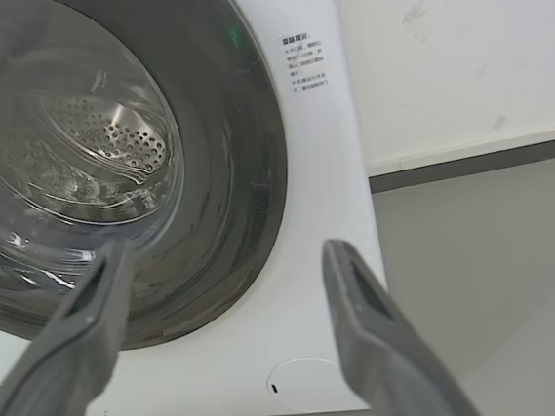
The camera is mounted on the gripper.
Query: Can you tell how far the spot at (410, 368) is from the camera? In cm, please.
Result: 7.9 centimetres
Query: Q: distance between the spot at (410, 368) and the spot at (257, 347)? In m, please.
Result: 0.539 metres
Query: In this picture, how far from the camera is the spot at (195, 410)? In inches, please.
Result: 26.6 inches
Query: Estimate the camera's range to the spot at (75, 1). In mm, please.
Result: 371 millimetres
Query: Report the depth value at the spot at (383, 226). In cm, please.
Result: 102.9 centimetres
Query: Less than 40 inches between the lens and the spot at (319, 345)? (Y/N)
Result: Y
